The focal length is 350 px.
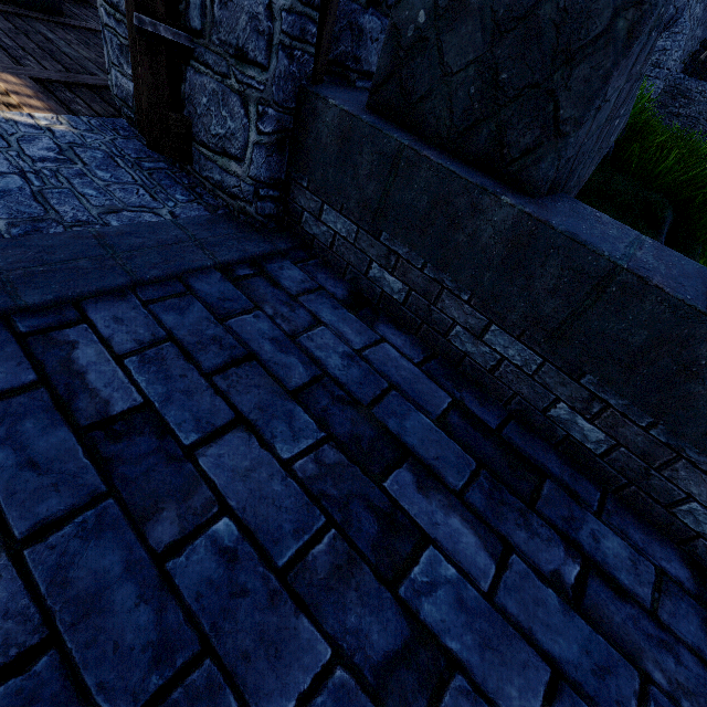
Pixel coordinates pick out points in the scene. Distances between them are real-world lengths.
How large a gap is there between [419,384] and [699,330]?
1.32 meters

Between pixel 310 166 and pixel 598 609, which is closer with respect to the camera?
pixel 598 609

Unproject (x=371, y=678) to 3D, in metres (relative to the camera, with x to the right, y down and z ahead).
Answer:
(0.06, 1.08, 1.18)

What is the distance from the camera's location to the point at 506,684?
1262 mm

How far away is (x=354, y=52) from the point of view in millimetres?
2799

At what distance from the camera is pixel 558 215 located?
6.28ft

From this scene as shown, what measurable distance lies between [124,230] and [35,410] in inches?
56.1

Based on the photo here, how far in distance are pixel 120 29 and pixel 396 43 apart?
2535 millimetres

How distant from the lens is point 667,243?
6.33 meters

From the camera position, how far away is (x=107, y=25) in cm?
312

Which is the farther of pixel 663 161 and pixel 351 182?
pixel 663 161

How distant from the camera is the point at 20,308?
1.73 meters

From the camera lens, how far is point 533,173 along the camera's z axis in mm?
1962

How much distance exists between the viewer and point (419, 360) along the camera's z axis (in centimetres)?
240

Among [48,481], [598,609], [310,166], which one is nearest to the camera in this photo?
[48,481]

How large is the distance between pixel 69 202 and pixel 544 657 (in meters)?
3.62

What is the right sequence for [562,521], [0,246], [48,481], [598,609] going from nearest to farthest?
[48,481] < [598,609] < [562,521] < [0,246]

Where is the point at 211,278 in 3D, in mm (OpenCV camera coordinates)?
(-935, -491, 2328)

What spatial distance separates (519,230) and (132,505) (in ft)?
7.07

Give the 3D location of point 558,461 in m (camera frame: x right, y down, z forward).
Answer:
(1.21, 0.64, 2.09)

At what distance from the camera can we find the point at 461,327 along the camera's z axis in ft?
7.55

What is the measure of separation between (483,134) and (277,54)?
136cm

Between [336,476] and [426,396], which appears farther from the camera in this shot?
[426,396]
